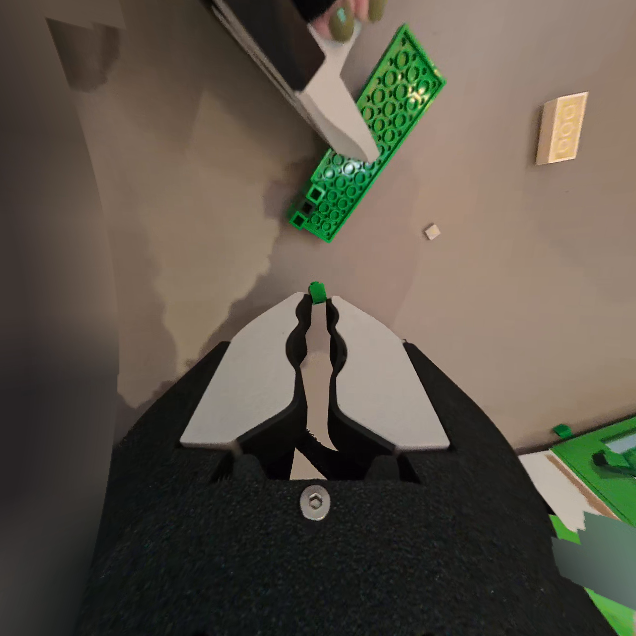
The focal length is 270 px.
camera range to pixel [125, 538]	4cm
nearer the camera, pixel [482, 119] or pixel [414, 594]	pixel [414, 594]
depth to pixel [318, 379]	22cm
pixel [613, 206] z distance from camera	18cm
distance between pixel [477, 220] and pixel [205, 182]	18cm
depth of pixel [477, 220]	18cm
